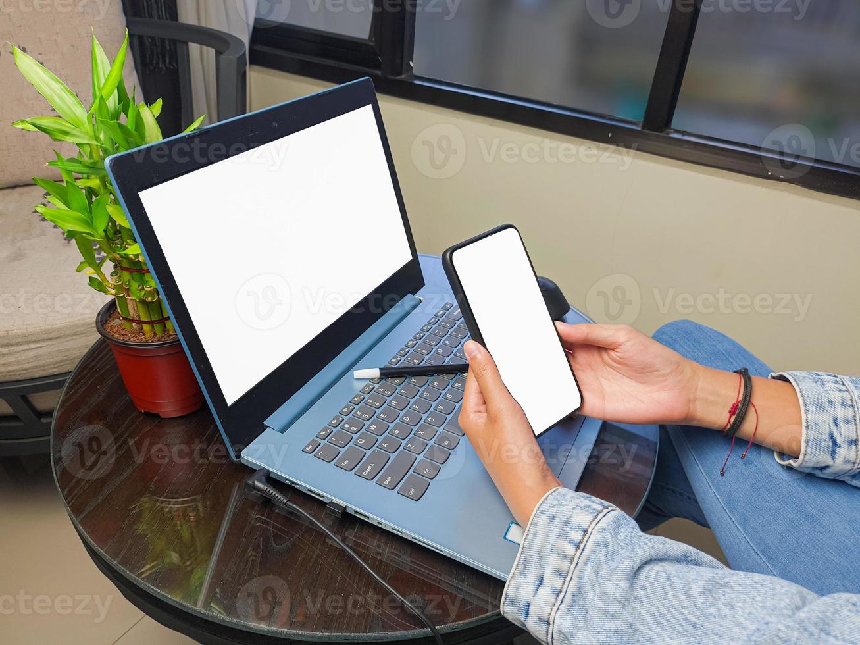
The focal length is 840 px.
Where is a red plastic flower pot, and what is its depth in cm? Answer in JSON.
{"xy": [154, 372], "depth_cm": 61.1}
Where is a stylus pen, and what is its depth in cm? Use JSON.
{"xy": [411, 372], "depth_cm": 67.2}
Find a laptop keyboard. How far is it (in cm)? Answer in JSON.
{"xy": [403, 414], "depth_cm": 63.0}
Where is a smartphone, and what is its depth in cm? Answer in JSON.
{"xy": [514, 324], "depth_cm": 62.2}
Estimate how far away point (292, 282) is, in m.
0.631
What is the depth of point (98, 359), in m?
0.710
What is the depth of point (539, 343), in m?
0.637
